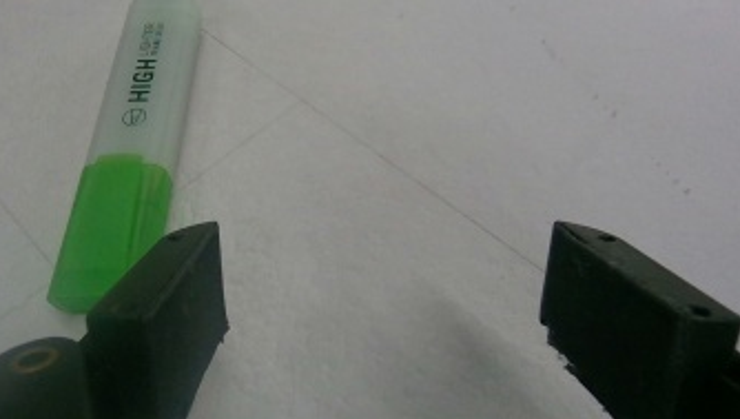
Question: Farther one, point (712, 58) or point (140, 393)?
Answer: point (712, 58)

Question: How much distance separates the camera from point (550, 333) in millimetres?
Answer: 97mm

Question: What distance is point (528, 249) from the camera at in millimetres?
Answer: 142mm

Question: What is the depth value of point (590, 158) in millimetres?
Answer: 162mm

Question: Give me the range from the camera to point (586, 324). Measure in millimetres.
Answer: 86mm

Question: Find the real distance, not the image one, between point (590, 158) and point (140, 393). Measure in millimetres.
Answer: 149mm

